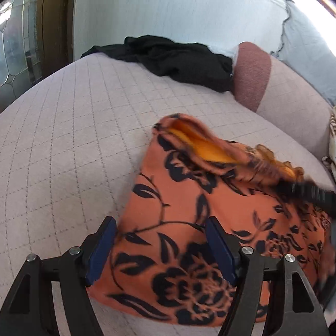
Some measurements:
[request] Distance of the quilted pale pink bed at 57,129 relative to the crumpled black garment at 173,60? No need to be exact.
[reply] That's roughly 0.35 m.
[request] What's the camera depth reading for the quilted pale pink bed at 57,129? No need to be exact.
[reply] Depth: 0.20 m.
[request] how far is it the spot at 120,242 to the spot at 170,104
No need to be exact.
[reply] I'd say 0.27 m.
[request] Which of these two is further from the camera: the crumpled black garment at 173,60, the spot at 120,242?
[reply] The crumpled black garment at 173,60 is more distant.
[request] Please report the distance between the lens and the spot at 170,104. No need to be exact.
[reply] Roughly 0.30 m from the viewpoint.
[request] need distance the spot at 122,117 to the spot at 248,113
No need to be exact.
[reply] Best guess: 0.35 m.
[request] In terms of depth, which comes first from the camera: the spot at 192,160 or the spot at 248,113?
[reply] Closer: the spot at 192,160
